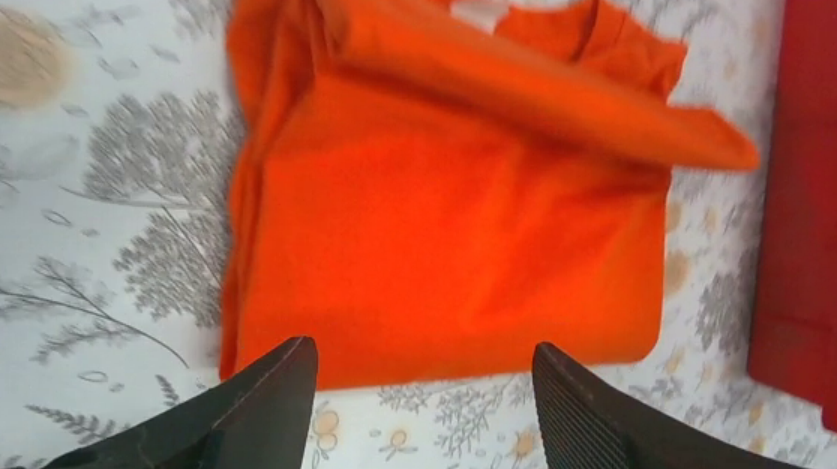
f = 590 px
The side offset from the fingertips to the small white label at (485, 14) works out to three centimetres right.
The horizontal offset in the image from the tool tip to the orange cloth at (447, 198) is one centimetre right.
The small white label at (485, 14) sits twenty-six centimetres from the camera.
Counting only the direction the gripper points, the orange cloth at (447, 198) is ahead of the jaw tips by eleven centimetres.
